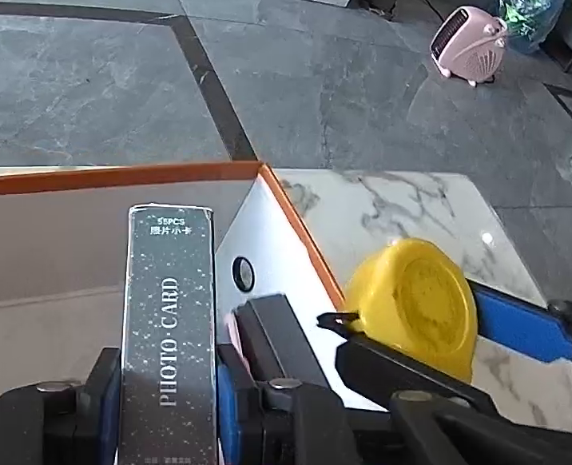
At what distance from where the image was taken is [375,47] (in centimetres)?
178.0

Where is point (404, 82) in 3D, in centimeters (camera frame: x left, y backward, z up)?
(-35.9, -170.1, 43.3)

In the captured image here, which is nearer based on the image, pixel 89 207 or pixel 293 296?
pixel 89 207

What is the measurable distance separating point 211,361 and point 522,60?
8.547 ft

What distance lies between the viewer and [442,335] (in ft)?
0.635

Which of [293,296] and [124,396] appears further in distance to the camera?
[293,296]

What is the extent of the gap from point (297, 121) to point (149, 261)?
4.008 feet

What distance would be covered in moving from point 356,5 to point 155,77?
38.81 inches

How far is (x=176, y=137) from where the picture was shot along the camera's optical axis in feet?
3.734

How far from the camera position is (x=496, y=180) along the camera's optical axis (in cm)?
157.2

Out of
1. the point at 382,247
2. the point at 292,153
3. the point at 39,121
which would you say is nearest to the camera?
the point at 382,247

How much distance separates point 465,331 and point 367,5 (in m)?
1.947

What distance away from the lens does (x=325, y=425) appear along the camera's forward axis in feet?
0.292

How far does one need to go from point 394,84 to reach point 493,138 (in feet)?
1.171

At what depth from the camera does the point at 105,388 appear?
108 mm

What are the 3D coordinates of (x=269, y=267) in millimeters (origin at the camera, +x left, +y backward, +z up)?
(9, -352, -20)

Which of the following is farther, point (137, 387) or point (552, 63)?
point (552, 63)

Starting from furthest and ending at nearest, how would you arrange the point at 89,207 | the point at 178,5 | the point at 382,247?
the point at 178,5 → the point at 382,247 → the point at 89,207

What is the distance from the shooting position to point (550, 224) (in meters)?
1.566

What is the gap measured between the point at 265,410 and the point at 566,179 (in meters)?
1.944

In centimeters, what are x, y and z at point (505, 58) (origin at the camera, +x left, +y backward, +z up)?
(-92.3, -226.9, 69.2)

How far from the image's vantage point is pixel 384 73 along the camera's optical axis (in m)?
1.689

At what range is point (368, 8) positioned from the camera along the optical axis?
6.424 feet
